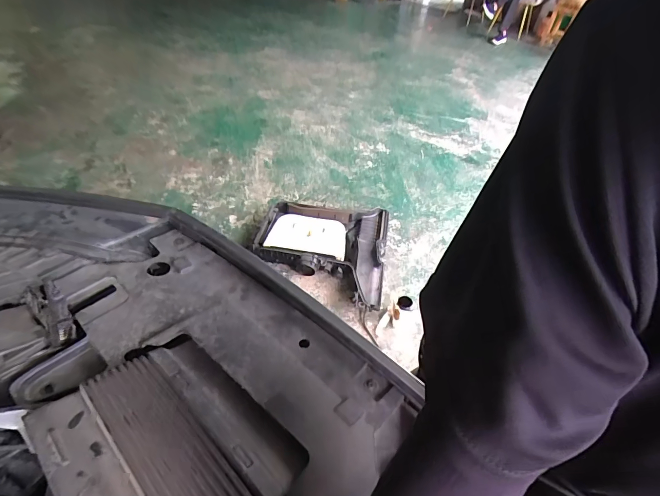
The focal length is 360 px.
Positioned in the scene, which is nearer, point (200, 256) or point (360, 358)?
point (360, 358)

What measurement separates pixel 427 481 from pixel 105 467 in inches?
11.69

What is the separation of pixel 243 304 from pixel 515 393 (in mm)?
409

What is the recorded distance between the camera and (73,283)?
51.4 centimetres

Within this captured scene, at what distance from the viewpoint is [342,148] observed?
2.64m

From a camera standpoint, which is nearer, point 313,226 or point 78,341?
point 78,341

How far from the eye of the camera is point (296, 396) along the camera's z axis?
407 mm

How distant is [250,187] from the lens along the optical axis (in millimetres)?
2146

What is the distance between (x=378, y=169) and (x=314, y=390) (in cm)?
222.8

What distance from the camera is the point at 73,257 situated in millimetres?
537

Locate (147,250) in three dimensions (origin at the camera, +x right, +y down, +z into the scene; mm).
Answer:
(-295, 4, 584)

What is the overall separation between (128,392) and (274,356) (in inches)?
6.25

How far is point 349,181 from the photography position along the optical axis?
7.760 feet

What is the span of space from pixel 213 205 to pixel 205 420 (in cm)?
175.5

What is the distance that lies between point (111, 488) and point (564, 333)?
1.228 ft

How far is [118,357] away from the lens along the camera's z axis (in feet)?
1.44

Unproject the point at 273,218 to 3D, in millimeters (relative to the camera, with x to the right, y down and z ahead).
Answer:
(-300, -158, 1932)

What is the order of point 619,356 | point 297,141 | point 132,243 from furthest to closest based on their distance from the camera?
point 297,141
point 132,243
point 619,356

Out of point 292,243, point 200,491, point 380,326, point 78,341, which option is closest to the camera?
point 200,491

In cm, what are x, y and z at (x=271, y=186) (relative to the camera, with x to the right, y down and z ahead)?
(-34.9, -36.5, 214.9)

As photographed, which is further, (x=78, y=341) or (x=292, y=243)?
(x=292, y=243)

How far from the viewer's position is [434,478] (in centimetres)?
19.3

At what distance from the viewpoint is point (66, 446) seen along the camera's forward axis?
0.34 m
